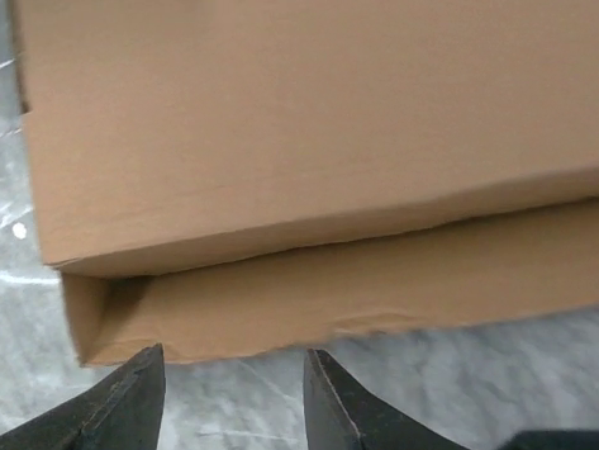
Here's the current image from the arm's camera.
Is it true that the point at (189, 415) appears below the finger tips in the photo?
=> Yes.
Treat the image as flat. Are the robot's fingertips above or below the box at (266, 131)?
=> In the image, the robot's fingertips are below the box at (266, 131).
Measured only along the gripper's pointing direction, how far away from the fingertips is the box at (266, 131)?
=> Around 9.1 cm forward.
